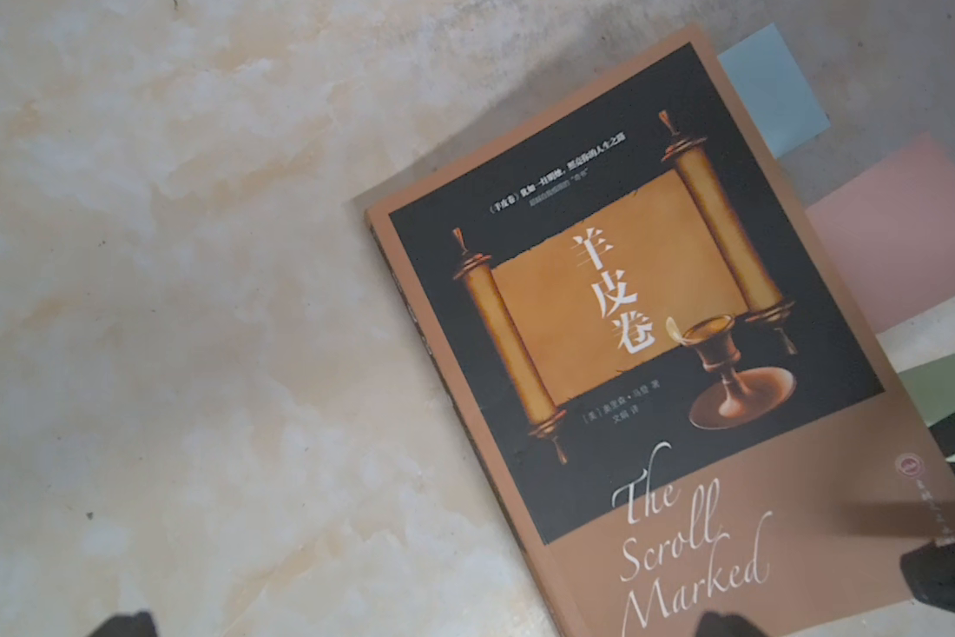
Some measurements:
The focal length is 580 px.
### Trimming a strip off just one side edge, which side, left or right, would you crop to cut out the pale blue-green sticky note near (773,112) but keep the pink sticky note near (918,261)? Return JSON.
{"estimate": "left"}

### If a scanner moves across this frame right to left, which of the book or the pink sticky note near (918,261) gets scanned earlier? Return JSON.
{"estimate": "the pink sticky note"}

### Which side of the book would you tap to send it toward the middle of the picture, left or right? Return JSON.
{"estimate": "right"}

### To group a napkin with the pale blue-green sticky note near (773,112), which side of the photo, right or left, should it be placed on? Return JSON.
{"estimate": "right"}

### Reading the image line by line, starting at the top like a page of text, which of the book or the pale blue-green sticky note near (773,112) comes earlier? Return JSON.
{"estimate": "the pale blue-green sticky note"}

